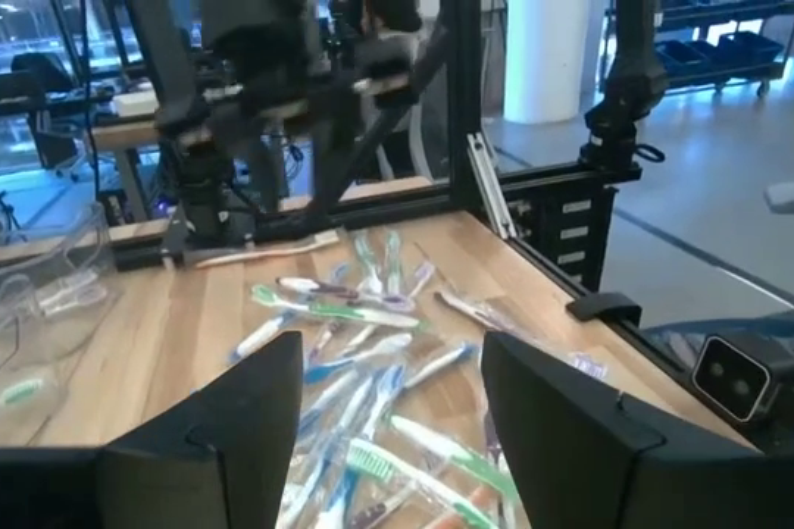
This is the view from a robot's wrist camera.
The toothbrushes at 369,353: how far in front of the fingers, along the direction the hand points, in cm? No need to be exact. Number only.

25

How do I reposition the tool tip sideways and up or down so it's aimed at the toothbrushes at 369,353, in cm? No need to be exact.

left by 0 and down by 14

